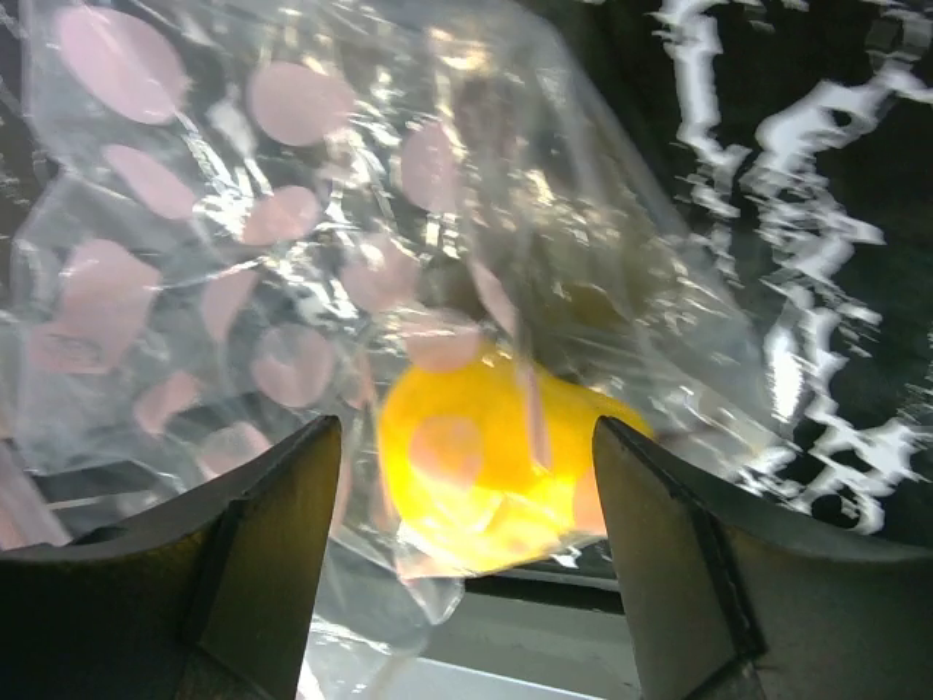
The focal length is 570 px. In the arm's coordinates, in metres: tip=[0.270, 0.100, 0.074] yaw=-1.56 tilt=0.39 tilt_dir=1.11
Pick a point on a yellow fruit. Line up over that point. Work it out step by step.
Yellow fruit: at (489, 467)
Where the gripper would land: (503, 354)
Gap right in the image ≈ 0.004 m
Gap up in the image ≈ -0.021 m
Image right, in the arm's axes = (cos(yaw), sin(yaw)) = (cos(-1.56), sin(-1.56)) = (0.011, -1.000)
Image up, in the arm's axes = (-sin(yaw), cos(yaw)) = (1.000, 0.011)
Move = gap right × image right + gap up × image up = 0.004 × (0.011, -1.000) + (-0.021) × (1.000, 0.011) = (-0.021, -0.004) m
Goal = tip + move = (0.270, 0.100) + (-0.021, -0.004) = (0.249, 0.096) m
Distance to move = √((-0.021)² + (-0.004)²) = 0.021 m
Lined up before the move (within 0.02 m)? 0.021 ≥ 0.02, so no
